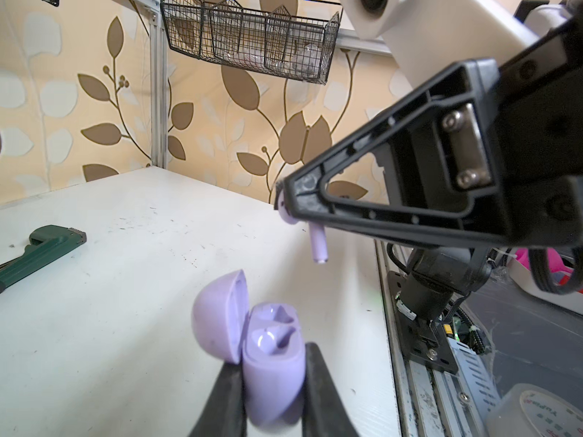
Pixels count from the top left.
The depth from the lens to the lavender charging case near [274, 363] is 7.2 centimetres.
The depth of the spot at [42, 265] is 31.6 centimetres.
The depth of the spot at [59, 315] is 26.7 centimetres.
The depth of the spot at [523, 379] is 36.1 centimetres.
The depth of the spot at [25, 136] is 44.6 centimetres.
